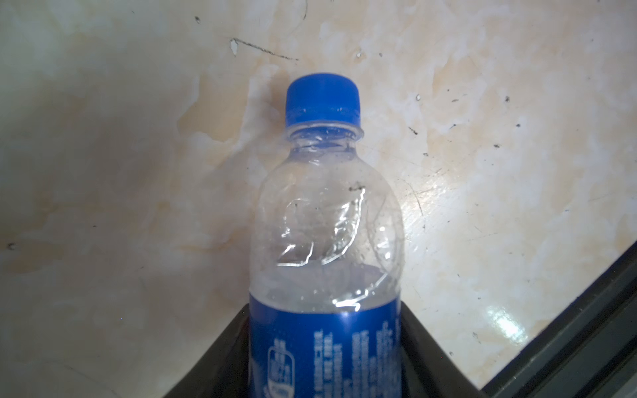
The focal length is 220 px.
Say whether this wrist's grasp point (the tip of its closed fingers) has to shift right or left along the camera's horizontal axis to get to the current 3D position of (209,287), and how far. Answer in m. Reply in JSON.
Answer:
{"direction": "left", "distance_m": 0.060}

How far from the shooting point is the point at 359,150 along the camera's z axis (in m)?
0.122

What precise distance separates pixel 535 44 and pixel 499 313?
0.493 ft

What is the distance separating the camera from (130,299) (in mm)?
115

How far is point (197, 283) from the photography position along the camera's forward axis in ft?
0.387

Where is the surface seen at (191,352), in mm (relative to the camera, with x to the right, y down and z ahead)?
(-71, 82, 120)

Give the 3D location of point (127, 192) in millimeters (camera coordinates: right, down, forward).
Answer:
(-99, 1, 112)

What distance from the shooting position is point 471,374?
0.136m

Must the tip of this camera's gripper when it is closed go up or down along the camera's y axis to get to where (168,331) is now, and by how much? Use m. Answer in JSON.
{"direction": "down", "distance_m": 0.020}

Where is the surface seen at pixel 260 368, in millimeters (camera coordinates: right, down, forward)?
(-19, 51, 68)

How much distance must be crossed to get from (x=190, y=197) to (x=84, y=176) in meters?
0.051

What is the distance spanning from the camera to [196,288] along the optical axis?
11.8cm

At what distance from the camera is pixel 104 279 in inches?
4.47

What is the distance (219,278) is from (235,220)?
0.031m

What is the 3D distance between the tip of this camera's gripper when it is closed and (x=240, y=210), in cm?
6.4

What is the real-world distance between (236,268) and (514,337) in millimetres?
172

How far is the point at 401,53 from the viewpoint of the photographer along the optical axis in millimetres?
122

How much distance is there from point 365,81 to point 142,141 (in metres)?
0.119

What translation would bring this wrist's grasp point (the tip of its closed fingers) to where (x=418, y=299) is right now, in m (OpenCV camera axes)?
(0.057, 0.009, 0.036)

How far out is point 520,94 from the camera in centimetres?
13.0

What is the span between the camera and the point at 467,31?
0.409ft

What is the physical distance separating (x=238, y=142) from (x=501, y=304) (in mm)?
178
